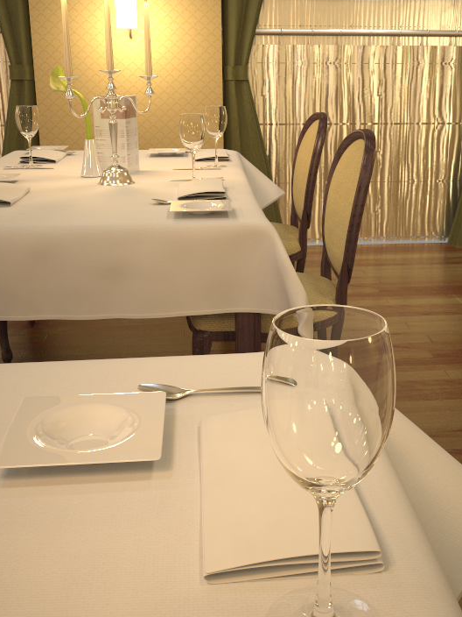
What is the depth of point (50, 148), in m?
3.445
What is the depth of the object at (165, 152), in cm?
337.1
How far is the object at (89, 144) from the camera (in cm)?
270.5
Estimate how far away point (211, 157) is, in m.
3.279
